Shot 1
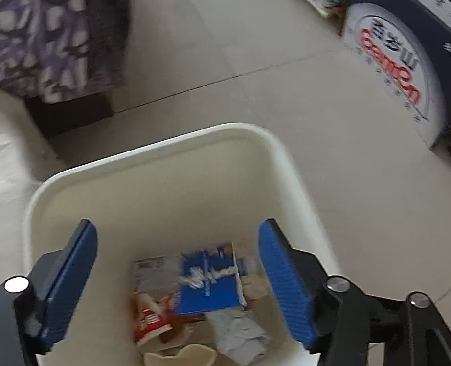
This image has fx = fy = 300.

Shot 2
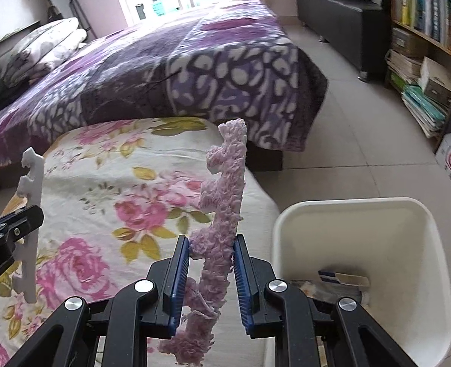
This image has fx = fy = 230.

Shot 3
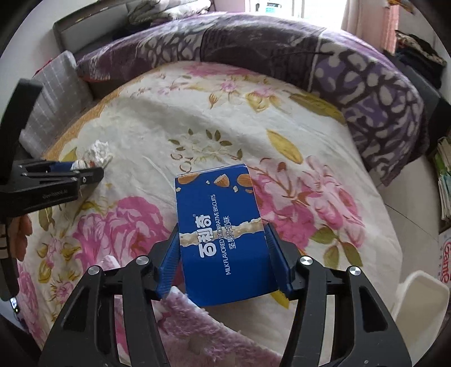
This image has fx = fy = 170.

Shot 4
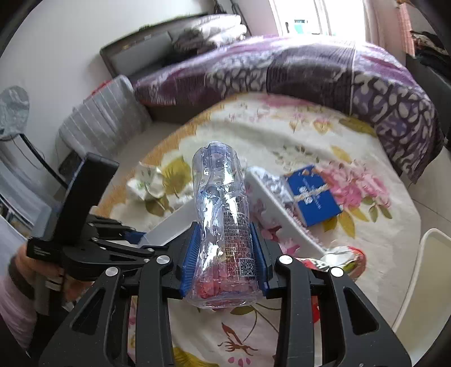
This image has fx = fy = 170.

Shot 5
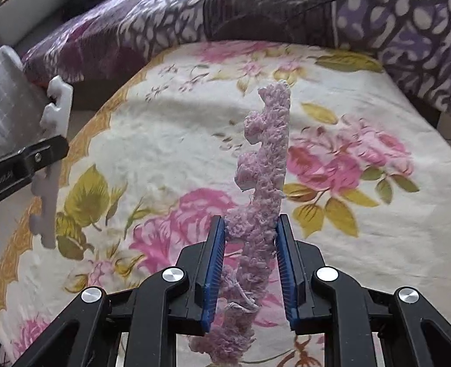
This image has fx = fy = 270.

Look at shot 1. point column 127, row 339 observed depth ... 13.0in.
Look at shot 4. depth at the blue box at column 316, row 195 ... 8.4in.
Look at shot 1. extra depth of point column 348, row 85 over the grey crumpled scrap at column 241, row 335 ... 12.0in.
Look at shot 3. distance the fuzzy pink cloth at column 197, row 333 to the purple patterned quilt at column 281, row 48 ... 16.5in.
